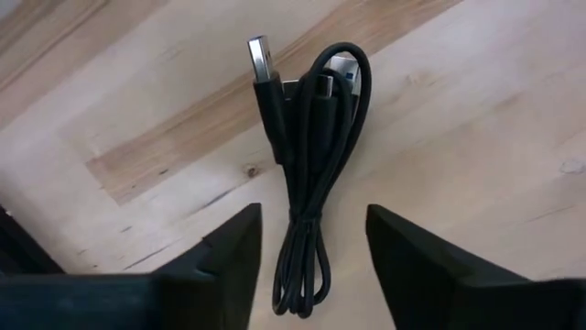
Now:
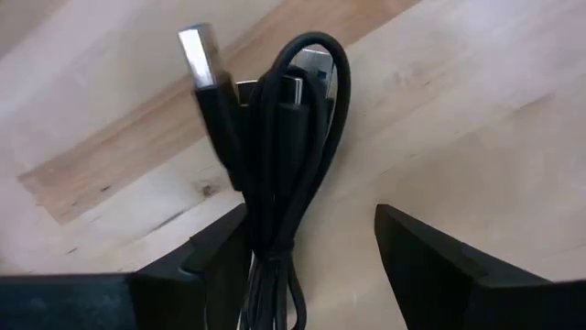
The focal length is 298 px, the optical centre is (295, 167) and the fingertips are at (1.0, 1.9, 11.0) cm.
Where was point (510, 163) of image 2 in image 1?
[493, 150]
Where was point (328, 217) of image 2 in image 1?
[351, 194]
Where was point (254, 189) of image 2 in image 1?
[293, 160]
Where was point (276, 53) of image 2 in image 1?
[314, 58]
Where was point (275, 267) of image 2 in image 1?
[307, 228]
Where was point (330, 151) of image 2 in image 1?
[354, 136]
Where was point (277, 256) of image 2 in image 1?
[309, 219]
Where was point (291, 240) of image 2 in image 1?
[320, 209]
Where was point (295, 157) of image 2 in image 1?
[326, 138]
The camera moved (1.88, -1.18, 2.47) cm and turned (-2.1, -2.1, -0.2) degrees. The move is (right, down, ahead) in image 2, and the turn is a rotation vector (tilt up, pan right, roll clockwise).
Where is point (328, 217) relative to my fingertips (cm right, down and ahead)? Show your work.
In image 1: (351, 194)
Lens distortion: small
Without the rotation = (351, 194) rotated by (2.1, 2.1, 0.2) degrees = (362, 183)
Parallax in x = 362 - 328 = 34 px
Pixels from centre = 362 - 295 = 67 px
Depth = (focal length * move right - pixels from centre * move ahead) / parallax = (298 * 1.88 - 67 * 2.47) / 34 = (560.24 - 165.49) / 34 = 394.75 / 34 = 11.6 cm
Right of the camera = (x - centre x) * depth / focal length = (328 - 295) * 11.6 / 298 = 1.3 cm
Down from the camera = (y - centre y) * depth / focal length = (217 - 167) * 11.6 / 298 = 1.9 cm
Offset = (right, down, depth) - fingertips = (1.3, 1.9, 11.6) - (1.0, 1.9, 11.0) = (0.3, 0.0, 0.6) cm
Between the fingers? maybe
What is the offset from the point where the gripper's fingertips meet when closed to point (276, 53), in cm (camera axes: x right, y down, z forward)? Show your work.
In image 1: (314, 58)
Lens distortion: small
Without the rotation = (314, 58) rotated by (2.1, 2.1, 0.2) degrees = (326, 45)
Parallax in x = 326 - 276 = 50 px
Pixels from centre = 326 - 295 = 31 px
Depth = (focal length * move right - pixels from centre * move ahead) / parallax = (298 * 1.88 - 31 * 2.47) / 50 = (560.24 - 76.57) / 50 = 483.67 / 50 = 9.7 cm
Right of the camera = (x - centre x) * depth / focal length = (276 - 295) * 9.7 / 298 = -0.6 cm
Down from the camera = (y - centre y) * depth / focal length = (53 - 167) * 9.7 / 298 = -3.7 cm
Offset = (right, down, depth) - fingertips = (-0.6, -3.7, 9.7) - (1.0, 1.9, 11.0) = (-1.6, -5.6, -1.3) cm
Between the fingers? no
